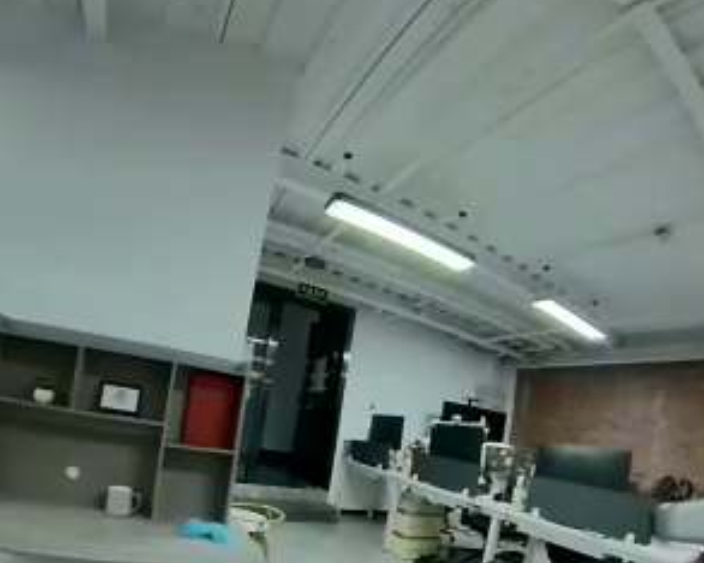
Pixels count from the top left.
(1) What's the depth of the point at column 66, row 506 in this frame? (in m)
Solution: Roughly 0.8m.
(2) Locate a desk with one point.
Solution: column 78, row 530
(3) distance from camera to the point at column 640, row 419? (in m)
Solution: Roughly 4.0m.
